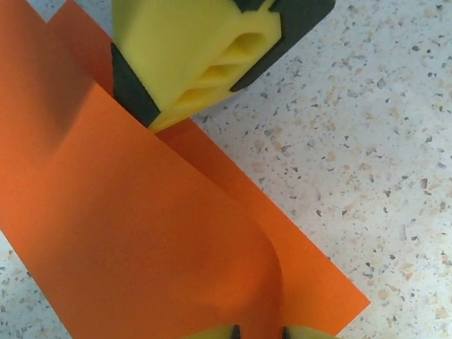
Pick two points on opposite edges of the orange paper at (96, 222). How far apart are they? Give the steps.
Real size ≈ 9.7 cm
Edge pixels: (37, 281), (195, 125)
Size in pixels = √((195 − 37)² + (281 − 125)²) = 222 px
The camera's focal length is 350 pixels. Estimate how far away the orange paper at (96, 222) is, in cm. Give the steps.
Depth = focal length × real size ÷ size in pixels = 350 × 9.7 ÷ 222 = 15.3 cm
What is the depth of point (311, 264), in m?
0.13
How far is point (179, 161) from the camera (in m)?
0.14
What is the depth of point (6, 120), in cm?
15.8
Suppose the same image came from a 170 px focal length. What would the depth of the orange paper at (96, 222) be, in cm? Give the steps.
Depth = focal length × real size ÷ size in pixels = 170 × 9.7 ÷ 222 = 7.4 cm
